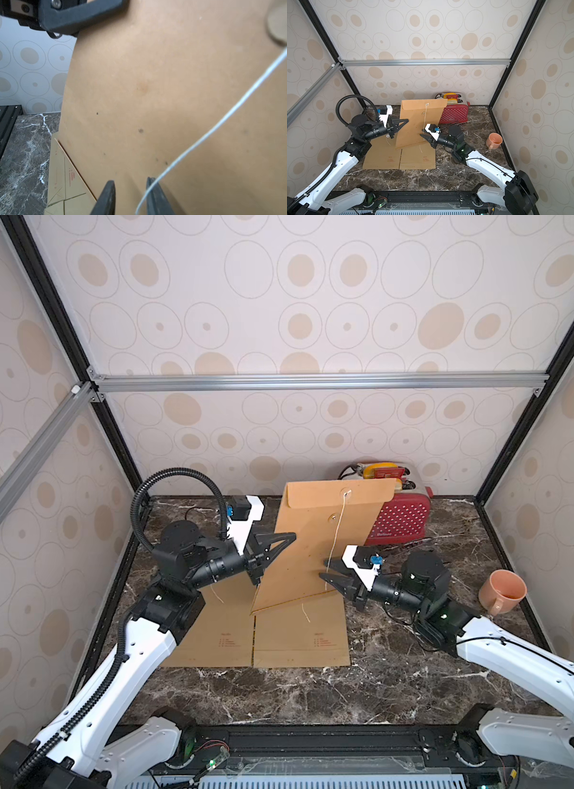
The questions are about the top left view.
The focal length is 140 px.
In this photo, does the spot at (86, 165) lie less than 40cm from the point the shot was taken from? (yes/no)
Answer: Yes.
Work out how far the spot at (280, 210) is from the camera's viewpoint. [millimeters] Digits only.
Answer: 68
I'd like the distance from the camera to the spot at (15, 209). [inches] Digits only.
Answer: 11.0
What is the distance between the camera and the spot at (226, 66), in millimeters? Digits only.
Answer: 69
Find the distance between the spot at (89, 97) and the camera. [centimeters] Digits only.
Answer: 13.5
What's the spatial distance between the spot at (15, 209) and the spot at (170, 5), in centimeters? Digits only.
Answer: 45.1
